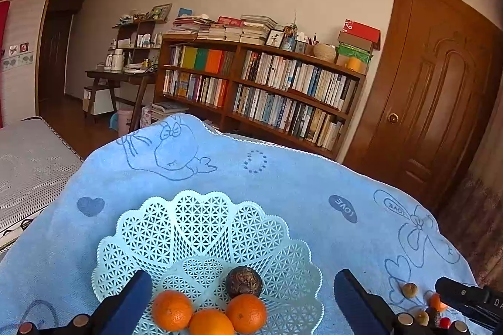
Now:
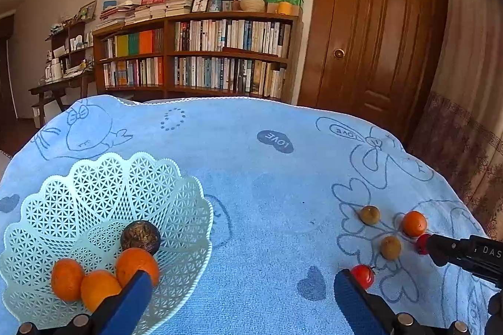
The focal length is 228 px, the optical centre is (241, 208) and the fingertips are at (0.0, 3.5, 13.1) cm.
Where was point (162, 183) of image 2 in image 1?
[267, 235]
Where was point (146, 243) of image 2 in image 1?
[254, 290]
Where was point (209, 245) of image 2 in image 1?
[321, 306]
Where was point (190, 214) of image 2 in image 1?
[294, 272]
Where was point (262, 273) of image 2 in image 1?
[334, 326]
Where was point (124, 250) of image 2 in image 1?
[236, 293]
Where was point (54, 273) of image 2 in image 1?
[158, 301]
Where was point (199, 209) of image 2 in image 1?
[304, 270]
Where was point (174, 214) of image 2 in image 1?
[275, 267]
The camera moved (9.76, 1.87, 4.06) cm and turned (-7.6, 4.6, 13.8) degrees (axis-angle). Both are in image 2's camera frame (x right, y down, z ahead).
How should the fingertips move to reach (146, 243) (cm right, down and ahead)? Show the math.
Match in image 1: (254, 290)
Lens distortion: too large to triangulate
Estimated depth ~ 19.3 cm
Right of the camera ~ -8.6 cm
Down from the camera ~ 3.2 cm
From the fingertips = (right, down, depth) - fingertips = (-8.6, 3.2, 19.3) - (0.0, 3.5, 13.1) = (-8.6, -0.3, 6.2) cm
Is that point where the fingertips would close? no
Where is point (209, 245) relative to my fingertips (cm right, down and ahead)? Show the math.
Match in image 1: (321, 306)
Lens distortion: too large to triangulate
Estimated depth ~ 16.1 cm
Right of the camera = (x - centre x) * depth / focal length = (209 - 241) * 16.1 / 228 = -2.3 cm
Down from the camera = (y - centre y) * depth / focal length = (245 - 208) * 16.1 / 228 = 2.6 cm
From the fingertips = (right, down, depth) - fingertips = (-2.3, 2.6, 16.1) - (0.0, 3.5, 13.1) = (-2.3, -0.9, 3.0) cm
Is that point where the fingertips would close? no
